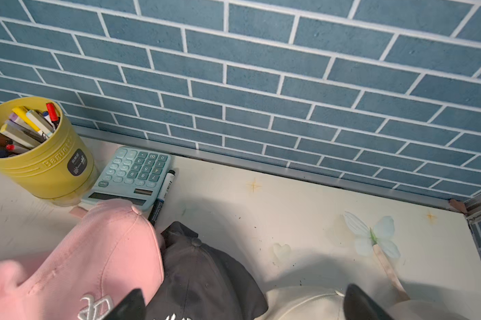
Is the cap at (x=206, y=304) to the right of the calculator or to the left of it, in the image?
[a] right
[b] left

[a]

What displacement of the cap at (x=206, y=304), in camera-frame left/right, up/down and forward/back, would make it coincide with the marker at (x=170, y=175)?
[a] 9.9cm left, 14.4cm up, 18.0cm forward
[b] 9.9cm left, 14.4cm down, 18.0cm forward
[c] 9.9cm right, 14.4cm up, 18.0cm forward
[d] 9.9cm right, 14.4cm down, 18.0cm forward

[a]

Is the calculator supposed to come closer to the camera or go farther from the camera to get to the cap at (x=206, y=304)?
[a] closer
[b] farther

[a]

Considering only the image's vertical axis, to reach the calculator, which way does the cap at (x=206, y=304) need to move?
[a] down
[b] up

[b]

